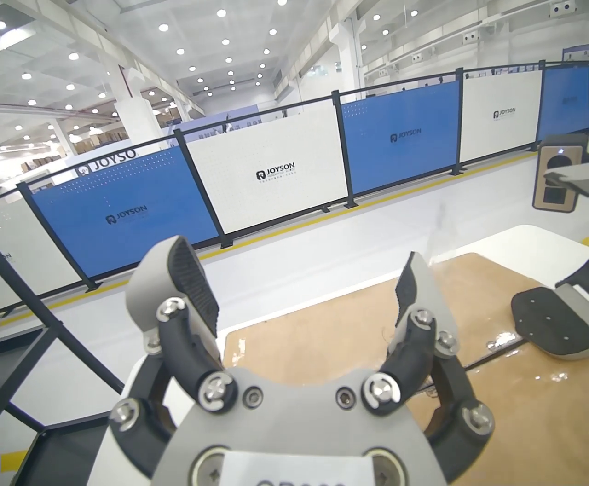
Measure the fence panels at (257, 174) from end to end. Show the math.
Real size ≈ 148.6 cm
Opposite edges: (206, 190), (341, 148)
Size in the image = √((341 − 206)² + (190 − 148)²) = 141 px
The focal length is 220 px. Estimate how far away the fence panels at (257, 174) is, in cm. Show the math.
Distance = focal length × real size ÷ size in the image = 220 × 148.6 ÷ 141 = 231.9 cm
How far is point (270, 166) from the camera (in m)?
2.277
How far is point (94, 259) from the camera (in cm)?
215.3
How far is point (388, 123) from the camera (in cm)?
235.5
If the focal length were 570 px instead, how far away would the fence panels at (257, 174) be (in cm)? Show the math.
Distance = focal length × real size ÷ size in the image = 570 × 148.6 ÷ 141 = 600.7 cm
